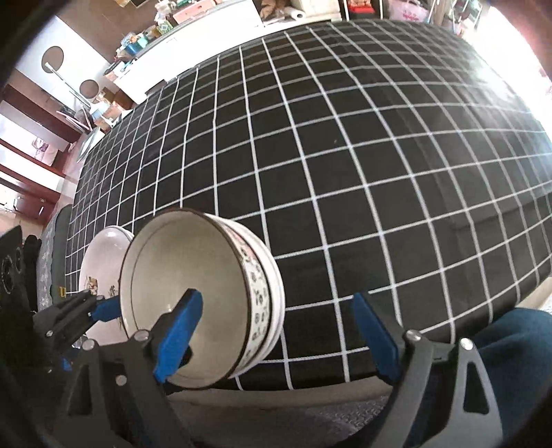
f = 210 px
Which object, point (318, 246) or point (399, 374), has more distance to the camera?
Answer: point (318, 246)
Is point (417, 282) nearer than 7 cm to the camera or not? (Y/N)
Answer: N
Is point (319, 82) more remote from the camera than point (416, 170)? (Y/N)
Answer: Y
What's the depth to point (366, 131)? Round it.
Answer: 19 cm
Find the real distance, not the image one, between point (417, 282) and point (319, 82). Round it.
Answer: 27 cm
